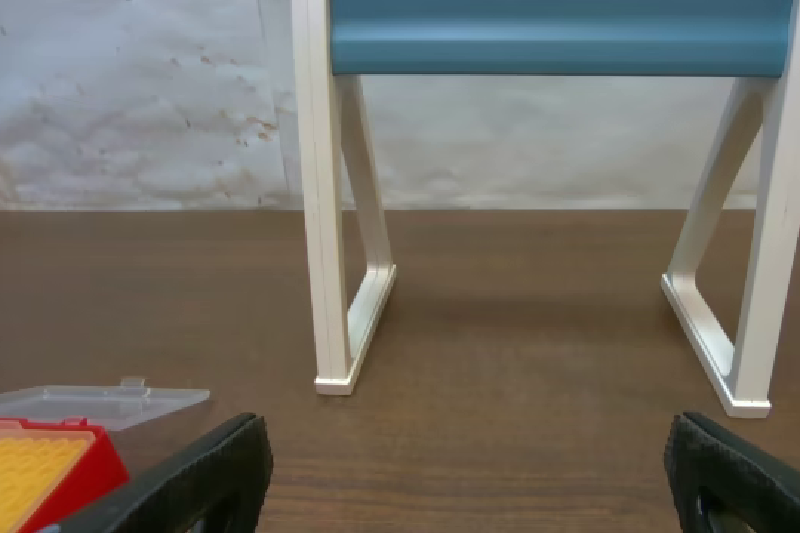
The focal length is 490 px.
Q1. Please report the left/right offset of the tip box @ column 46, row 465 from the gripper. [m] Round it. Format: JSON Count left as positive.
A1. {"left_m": 0.20}

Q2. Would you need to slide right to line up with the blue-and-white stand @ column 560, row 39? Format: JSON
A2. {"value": true}

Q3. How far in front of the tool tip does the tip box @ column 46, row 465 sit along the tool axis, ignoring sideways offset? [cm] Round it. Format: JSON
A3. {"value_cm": 8}

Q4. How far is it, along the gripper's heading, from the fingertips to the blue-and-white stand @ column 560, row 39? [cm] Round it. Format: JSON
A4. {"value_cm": 22}

